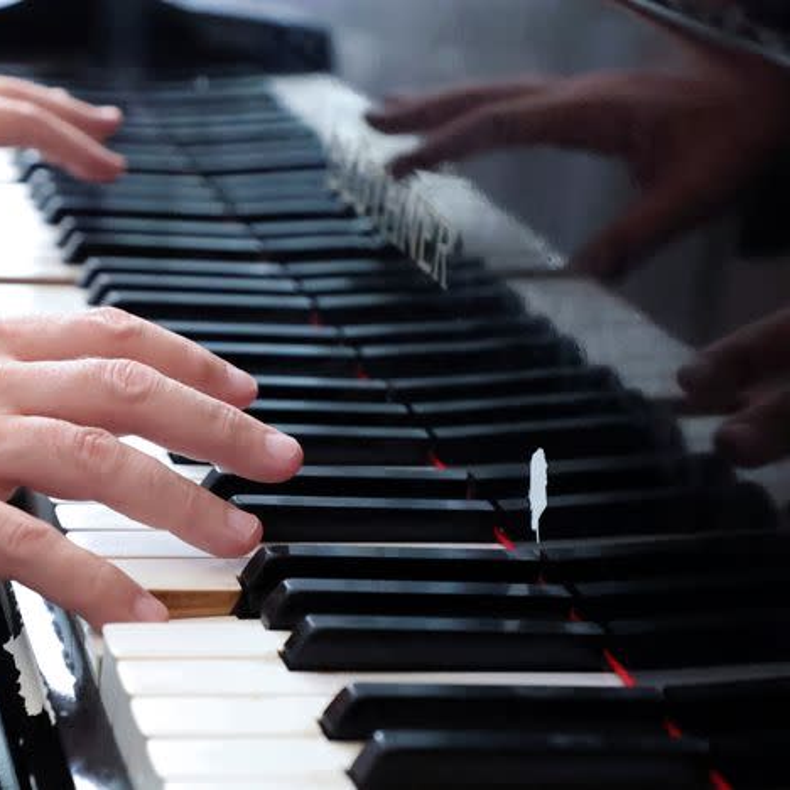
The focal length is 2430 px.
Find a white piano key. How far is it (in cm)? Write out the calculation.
Location: (306, 684)
Opposite edges: (103, 669), (620, 684)
Size in pixels = √((620 − 103)² + (684 − 669)²) = 517 px
Physical size ≈ 14.2 cm
Distance from the camera = focal length × physical size ÷ size in pixels = 2430 × 14.2 ÷ 517 = 66.7 cm
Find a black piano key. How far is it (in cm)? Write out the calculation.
Location: (490, 708)
Opposite edges: (321, 714), (665, 711)
Size in pixels = √((665 − 321)² + (714 − 711)²) = 344 px
Physical size ≈ 9.3 cm
Distance from the camera = focal length × physical size ÷ size in pixels = 2430 × 9.3 ÷ 344 = 65.7 cm
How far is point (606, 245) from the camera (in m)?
0.722
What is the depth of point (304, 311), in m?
0.902
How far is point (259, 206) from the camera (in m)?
0.993
